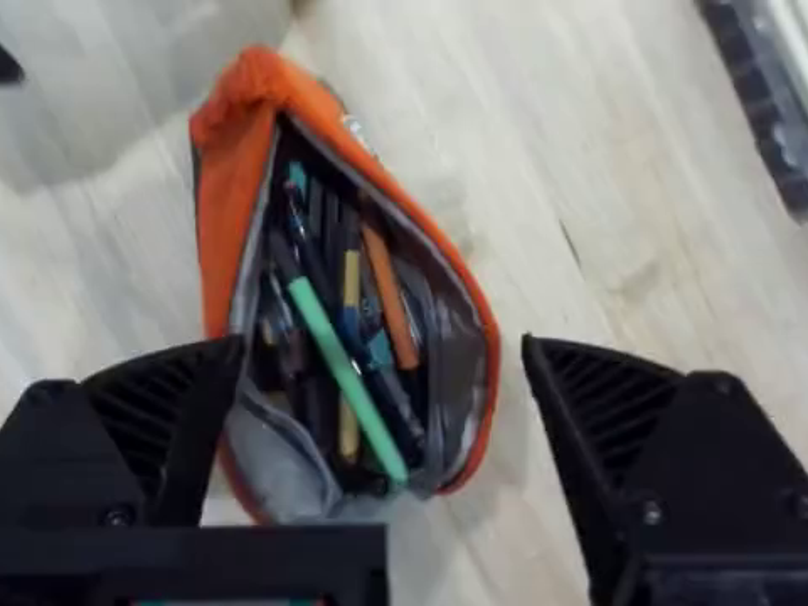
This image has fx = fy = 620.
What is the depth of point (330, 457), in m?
0.31
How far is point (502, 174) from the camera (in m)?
0.36
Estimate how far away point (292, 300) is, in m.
0.29
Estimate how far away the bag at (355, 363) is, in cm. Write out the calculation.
Real span ≈ 22.3 cm
Edge pixels: (326, 90), (371, 512)
Apparent span = √((371 - 326)² + (512 - 90)²) = 424 px
Depth = focal length × real span / apparent span = 620 × 22.3 / 424 = 32.6 cm
